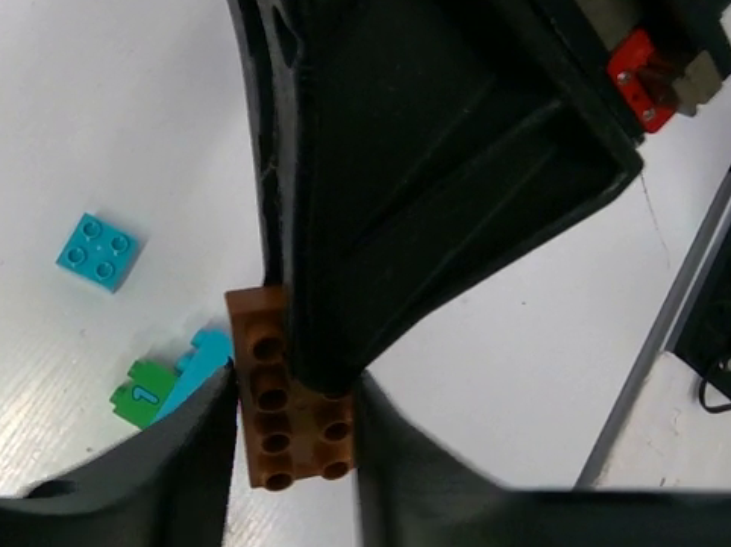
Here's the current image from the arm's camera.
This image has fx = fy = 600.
Toward the brown lego near column 290, row 426: must the single teal lego near column 96, row 252 shift left or right in the frame?
Answer:
right
If the robot picked up the brown lego near column 290, row 426 and carried it to the single teal lego near column 96, row 252, would that object end up farther from the camera or closer to it than where it started?
Answer:
farther
To place the single teal lego near column 96, row 252 at the brown lego near column 290, row 426, would a person move it down or up in the picture?
Answer:
down
